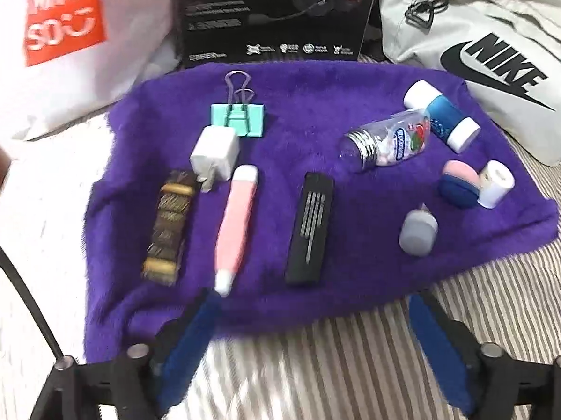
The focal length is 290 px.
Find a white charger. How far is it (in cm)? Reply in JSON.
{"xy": [215, 153], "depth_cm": 17.8}
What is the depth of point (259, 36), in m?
0.264
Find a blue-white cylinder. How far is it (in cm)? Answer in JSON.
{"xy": [440, 118], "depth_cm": 23.7}
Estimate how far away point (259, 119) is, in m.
0.216
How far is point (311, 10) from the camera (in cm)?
24.9
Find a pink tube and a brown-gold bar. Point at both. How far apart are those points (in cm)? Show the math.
Pink tube: at (235, 222), depth ≈ 17.0 cm
Brown-gold bar: at (169, 228), depth ≈ 16.3 cm
Difference across the image ≈ 4.2 cm
Depth difference = 17.0 - 16.3 = 0.7 cm
Total distance = sqrt(difference across the image^2 + depth difference^2) = sqrt(4.2^2 + 0.7^2) = 4.3 cm
